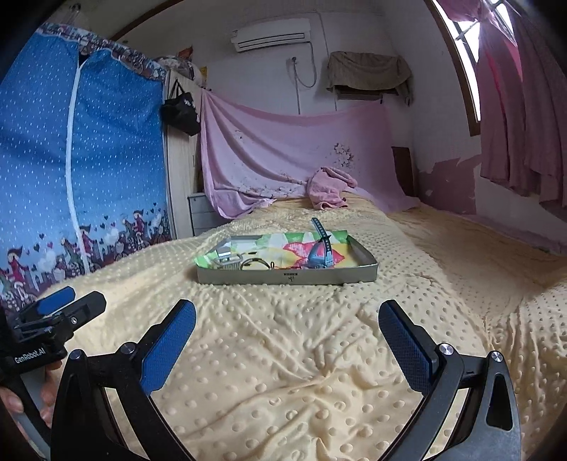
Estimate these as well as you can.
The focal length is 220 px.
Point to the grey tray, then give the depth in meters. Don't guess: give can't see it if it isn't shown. <284, 277>, 0.377 meters
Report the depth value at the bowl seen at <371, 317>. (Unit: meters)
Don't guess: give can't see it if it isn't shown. can't see it
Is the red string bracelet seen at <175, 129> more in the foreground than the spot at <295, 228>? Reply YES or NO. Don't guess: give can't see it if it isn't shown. can't see it
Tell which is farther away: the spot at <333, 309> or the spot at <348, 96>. The spot at <348, 96>
